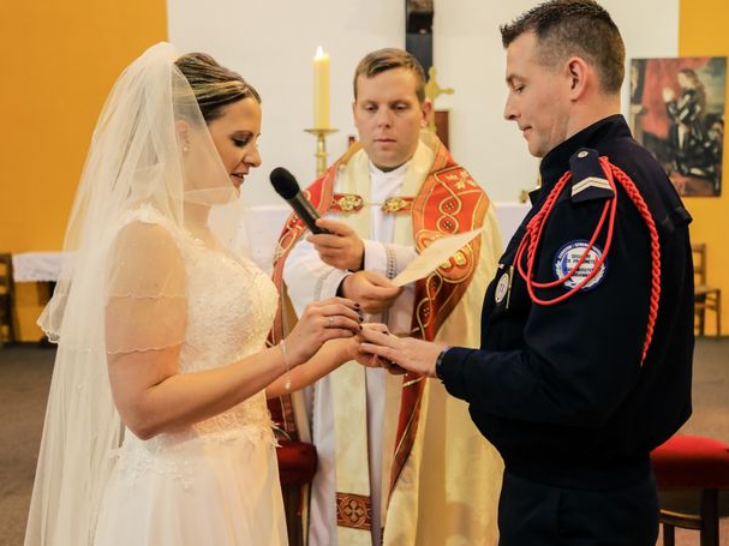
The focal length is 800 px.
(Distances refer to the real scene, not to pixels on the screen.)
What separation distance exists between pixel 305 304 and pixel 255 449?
34.2 inches

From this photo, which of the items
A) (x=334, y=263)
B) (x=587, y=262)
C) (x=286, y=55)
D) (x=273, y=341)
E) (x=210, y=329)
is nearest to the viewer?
(x=587, y=262)

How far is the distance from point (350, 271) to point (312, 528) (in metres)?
0.93

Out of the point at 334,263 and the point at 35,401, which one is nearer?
the point at 334,263

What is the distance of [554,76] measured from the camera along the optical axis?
1544mm

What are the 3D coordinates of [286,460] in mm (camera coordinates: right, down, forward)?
(-247, 593, 2543)

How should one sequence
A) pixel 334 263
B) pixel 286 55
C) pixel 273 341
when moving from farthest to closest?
1. pixel 286 55
2. pixel 273 341
3. pixel 334 263

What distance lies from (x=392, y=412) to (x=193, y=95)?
4.36 feet

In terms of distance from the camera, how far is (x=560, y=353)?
4.42ft

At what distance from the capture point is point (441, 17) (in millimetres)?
7295

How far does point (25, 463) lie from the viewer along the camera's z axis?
4620mm

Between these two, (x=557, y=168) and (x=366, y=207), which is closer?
(x=557, y=168)

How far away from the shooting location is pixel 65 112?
26.0 feet

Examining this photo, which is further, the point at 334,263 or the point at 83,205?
the point at 334,263

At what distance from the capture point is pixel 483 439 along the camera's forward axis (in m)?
2.64

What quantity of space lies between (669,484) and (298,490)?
1.22m

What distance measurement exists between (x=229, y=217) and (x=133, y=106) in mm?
306

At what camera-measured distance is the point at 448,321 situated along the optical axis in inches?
103

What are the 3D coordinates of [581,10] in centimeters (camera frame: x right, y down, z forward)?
(41, -50, 153)

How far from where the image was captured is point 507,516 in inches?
64.5

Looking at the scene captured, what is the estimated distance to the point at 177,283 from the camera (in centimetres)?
156

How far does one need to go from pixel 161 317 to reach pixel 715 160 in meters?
7.54

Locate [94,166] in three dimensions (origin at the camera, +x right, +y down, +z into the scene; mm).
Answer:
(-590, -233, 1745)
